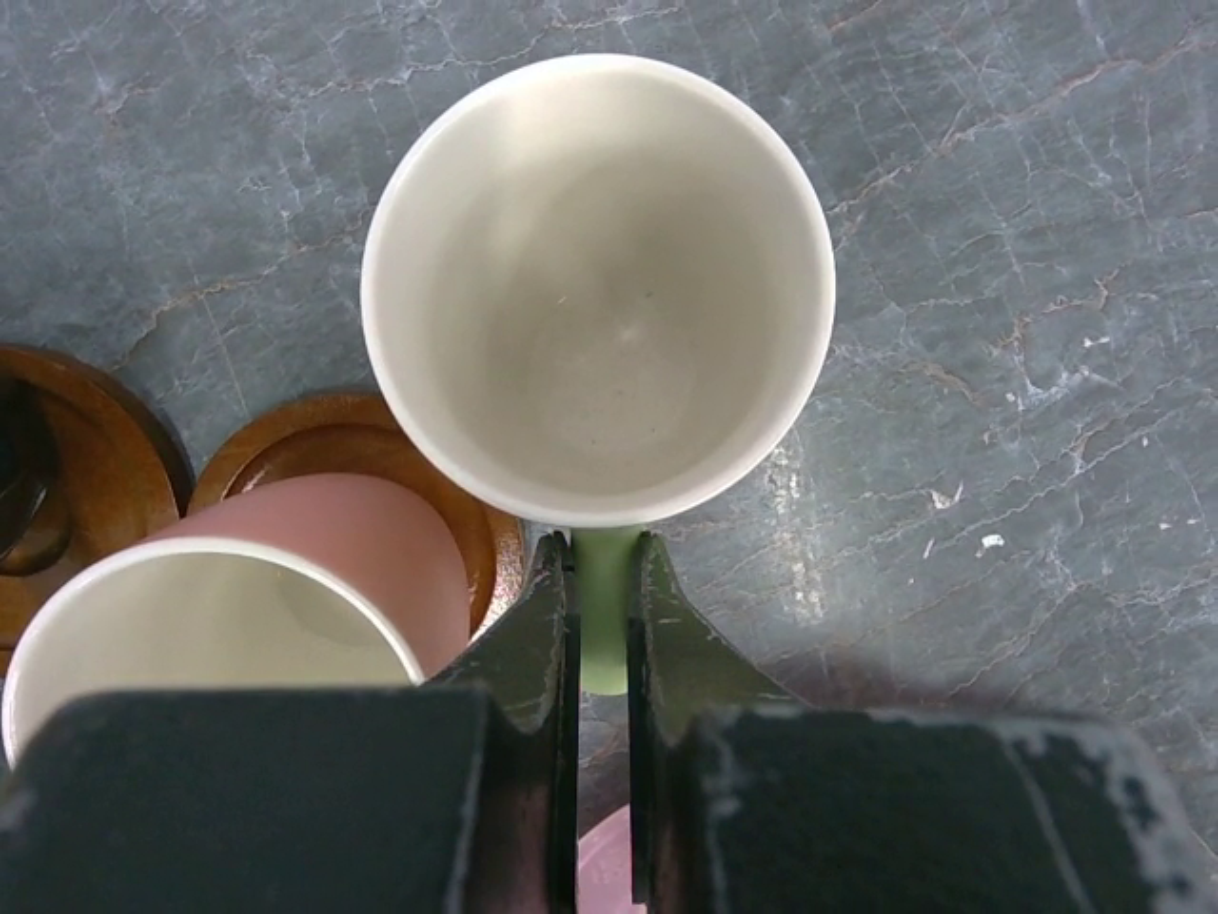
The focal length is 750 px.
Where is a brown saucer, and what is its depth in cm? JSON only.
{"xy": [332, 433], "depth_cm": 23.5}
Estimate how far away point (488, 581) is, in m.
0.246
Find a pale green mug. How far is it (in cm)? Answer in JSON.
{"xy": [564, 229], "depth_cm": 15.7}
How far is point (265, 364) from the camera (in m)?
0.239
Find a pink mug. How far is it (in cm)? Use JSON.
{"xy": [311, 560], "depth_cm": 13.9}
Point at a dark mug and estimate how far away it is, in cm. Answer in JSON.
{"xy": [35, 524], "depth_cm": 23.5}
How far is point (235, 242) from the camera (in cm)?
23.2
